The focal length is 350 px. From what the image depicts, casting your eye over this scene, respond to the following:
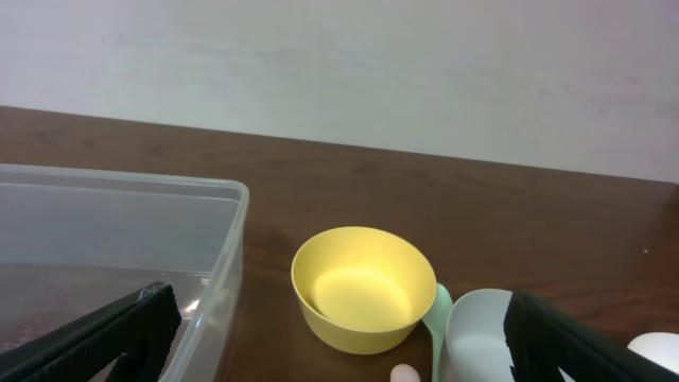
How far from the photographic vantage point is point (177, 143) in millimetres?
565

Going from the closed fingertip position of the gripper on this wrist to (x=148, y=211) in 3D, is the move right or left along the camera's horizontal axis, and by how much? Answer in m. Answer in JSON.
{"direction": "left", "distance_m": 0.149}

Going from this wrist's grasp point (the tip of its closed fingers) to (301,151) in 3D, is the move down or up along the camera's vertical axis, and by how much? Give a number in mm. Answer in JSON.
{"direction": "up", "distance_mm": 99}

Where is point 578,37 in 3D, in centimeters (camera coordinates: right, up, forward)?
(34.9, 21.9, 49.1)

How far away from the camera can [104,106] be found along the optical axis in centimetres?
61.4

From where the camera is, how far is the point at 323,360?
26.2cm

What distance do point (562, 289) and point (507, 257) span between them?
0.194 feet

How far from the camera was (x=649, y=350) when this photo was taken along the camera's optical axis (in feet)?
0.787

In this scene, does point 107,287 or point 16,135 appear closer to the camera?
point 107,287

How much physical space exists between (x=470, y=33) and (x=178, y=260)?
485 mm

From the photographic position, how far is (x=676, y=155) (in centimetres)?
56.6

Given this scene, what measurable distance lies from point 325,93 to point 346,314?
0.376m

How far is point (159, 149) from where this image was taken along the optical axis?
0.541 metres

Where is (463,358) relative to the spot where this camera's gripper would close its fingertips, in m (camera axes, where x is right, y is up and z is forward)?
(0.099, -0.096, 0.171)

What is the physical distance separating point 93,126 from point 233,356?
21.14 inches

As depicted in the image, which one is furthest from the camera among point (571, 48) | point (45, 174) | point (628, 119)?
point (628, 119)

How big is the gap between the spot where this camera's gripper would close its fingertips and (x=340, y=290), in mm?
235

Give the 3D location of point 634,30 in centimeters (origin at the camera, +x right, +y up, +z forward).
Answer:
(42.1, 22.5, 48.2)

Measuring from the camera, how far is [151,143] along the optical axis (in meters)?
0.557

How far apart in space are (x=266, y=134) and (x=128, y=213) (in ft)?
1.185

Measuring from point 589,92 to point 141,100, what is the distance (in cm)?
73.7

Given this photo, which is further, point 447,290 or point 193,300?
point 447,290

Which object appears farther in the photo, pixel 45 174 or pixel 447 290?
pixel 447 290

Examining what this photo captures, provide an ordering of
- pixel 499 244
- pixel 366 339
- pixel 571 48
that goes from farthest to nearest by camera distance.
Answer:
pixel 571 48
pixel 499 244
pixel 366 339

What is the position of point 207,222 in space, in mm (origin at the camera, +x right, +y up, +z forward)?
(-105, -27, 280)

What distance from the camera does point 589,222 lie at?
1.518ft

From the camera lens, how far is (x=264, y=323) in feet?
0.941
